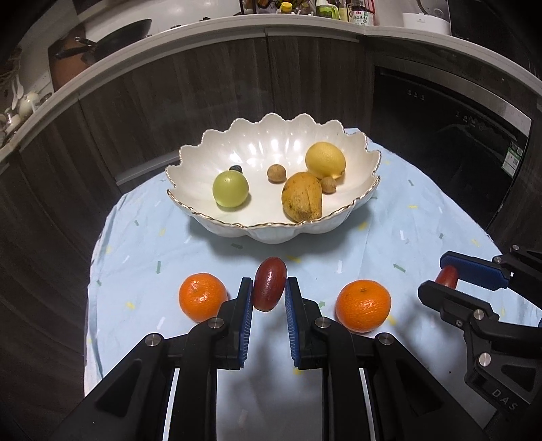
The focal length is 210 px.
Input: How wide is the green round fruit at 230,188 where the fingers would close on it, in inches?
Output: 1.8 in.
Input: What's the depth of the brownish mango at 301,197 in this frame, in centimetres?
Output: 22.9 cm.
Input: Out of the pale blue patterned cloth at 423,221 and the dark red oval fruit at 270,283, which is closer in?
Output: The dark red oval fruit.
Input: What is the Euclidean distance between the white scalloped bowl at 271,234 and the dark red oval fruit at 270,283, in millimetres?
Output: 66 mm.
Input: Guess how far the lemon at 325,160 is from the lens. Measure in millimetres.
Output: 261 mm.
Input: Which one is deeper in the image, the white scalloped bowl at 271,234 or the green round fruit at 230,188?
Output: The green round fruit.
